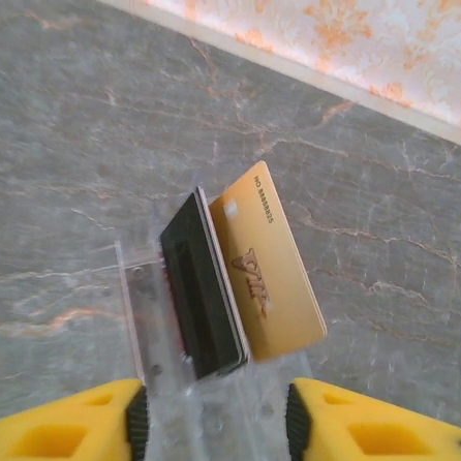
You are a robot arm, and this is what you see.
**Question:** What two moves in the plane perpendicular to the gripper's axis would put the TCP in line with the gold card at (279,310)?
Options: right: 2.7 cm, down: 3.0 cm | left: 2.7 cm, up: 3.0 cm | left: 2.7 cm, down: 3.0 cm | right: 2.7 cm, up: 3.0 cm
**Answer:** right: 2.7 cm, down: 3.0 cm

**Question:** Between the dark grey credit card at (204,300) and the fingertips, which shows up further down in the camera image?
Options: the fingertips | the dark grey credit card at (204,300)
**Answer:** the fingertips

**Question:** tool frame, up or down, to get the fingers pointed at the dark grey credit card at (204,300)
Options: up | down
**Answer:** down

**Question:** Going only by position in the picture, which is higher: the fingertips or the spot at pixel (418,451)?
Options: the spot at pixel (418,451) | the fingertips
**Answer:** the fingertips

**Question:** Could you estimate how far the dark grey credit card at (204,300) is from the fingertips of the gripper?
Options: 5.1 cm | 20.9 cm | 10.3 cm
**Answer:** 10.3 cm

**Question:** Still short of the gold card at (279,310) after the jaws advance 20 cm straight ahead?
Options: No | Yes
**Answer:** No

